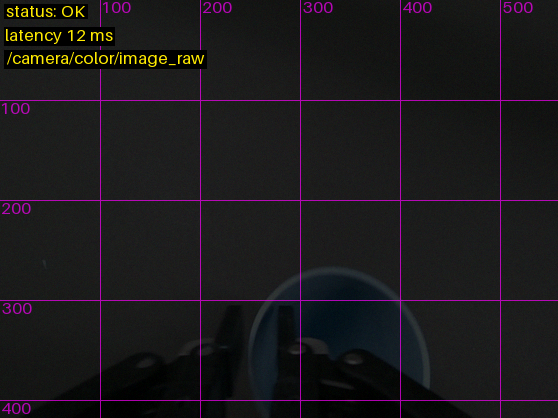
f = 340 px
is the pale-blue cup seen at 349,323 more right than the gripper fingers Yes.
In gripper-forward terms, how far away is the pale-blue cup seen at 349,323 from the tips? 1.3 inches.
